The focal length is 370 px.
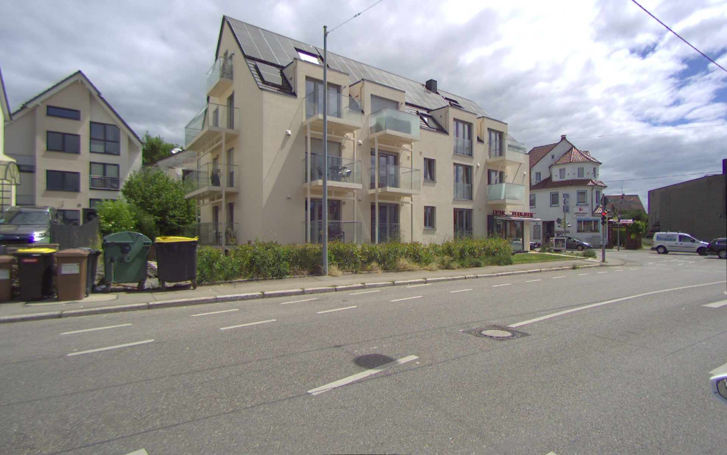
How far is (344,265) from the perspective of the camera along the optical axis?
44.1 feet

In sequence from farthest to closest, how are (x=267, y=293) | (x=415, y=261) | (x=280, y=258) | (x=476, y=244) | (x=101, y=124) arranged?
(x=101, y=124) → (x=476, y=244) → (x=415, y=261) → (x=280, y=258) → (x=267, y=293)

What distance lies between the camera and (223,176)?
2023 cm

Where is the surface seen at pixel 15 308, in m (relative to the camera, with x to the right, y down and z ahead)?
(-6.63, 1.43, 7.05)

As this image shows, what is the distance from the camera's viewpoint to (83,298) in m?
8.02

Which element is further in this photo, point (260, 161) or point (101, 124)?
point (101, 124)

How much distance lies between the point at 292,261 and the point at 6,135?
27.4 m

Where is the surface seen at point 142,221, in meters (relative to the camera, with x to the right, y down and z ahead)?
(-13.67, -0.50, 22.72)

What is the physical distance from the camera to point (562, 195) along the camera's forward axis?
45.9m

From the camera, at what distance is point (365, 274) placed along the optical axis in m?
12.4

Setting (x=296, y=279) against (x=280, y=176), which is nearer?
(x=296, y=279)

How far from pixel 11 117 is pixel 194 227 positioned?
661 inches

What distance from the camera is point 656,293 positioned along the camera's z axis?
31.7ft

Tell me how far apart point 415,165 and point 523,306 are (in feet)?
48.5

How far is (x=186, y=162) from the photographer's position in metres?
32.9

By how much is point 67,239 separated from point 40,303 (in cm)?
437

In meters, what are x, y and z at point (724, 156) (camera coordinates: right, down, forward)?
(38.69, -7.60, 40.26)

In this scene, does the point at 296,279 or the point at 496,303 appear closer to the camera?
the point at 496,303

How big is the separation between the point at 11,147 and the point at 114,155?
5.98 metres

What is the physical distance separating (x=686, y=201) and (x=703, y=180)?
3.79 m

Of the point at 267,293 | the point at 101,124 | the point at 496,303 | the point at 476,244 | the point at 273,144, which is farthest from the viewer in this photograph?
the point at 101,124

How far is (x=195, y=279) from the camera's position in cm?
1053

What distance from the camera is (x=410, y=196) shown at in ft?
66.8
